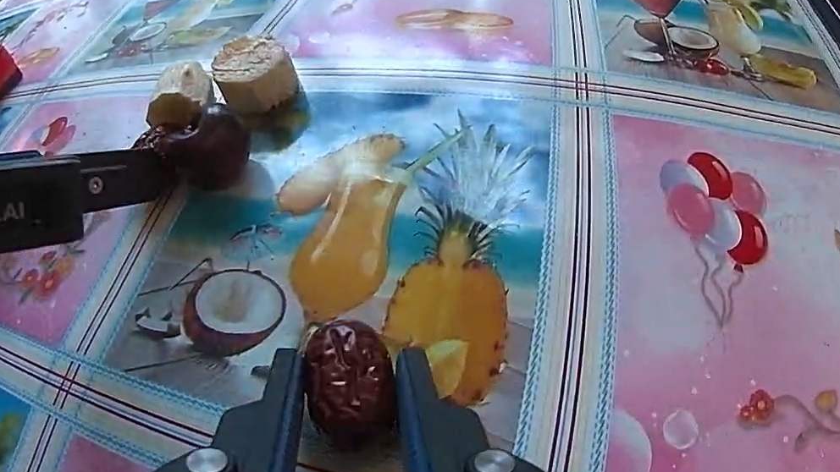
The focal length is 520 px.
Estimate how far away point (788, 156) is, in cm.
13.0
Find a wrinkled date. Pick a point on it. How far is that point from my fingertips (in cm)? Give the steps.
Where the fingertips would meet: pixel (349, 378), depth ~ 12.9 cm
Wrinkled date: pixel (349, 370), depth ~ 10.9 cm
Forward = object depth - fingertip depth = 10.9 - 12.9 = -2.0 cm
Right of the fingertips ~ 0.0 cm
Down from the fingertips ~ -0.7 cm
Distance = sqrt(forward**2 + right**2 + down**2) = sqrt((-2.0)**2 + 0.0**2 + (-0.7)**2) = 2.1 cm
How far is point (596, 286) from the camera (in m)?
0.124
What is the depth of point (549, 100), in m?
0.168
